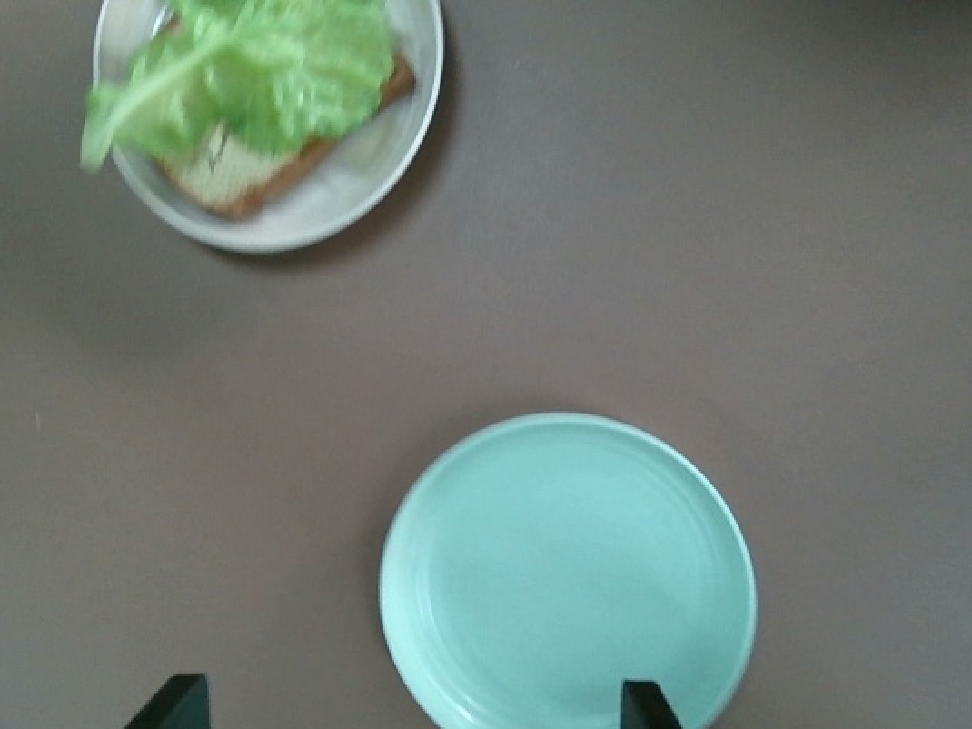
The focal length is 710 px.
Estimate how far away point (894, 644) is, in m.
0.374
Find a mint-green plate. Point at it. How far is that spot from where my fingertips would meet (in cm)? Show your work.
Where the fingertips would meet: pixel (421, 695), depth: about 16.4 cm
Mint-green plate: pixel (569, 591), depth: about 39.1 cm
Ahead = object depth - fingertip depth = 39.1 - 16.4 = 22.7 cm
Right of the fingertips: about 6.7 cm
Down from the fingertips: about 2.5 cm
Total distance = sqrt(ahead^2 + right^2 + down^2) = sqrt(22.7^2 + 6.7^2 + 2.5^2) = 23.8 cm
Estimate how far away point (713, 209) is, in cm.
37.1
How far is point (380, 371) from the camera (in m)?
0.405
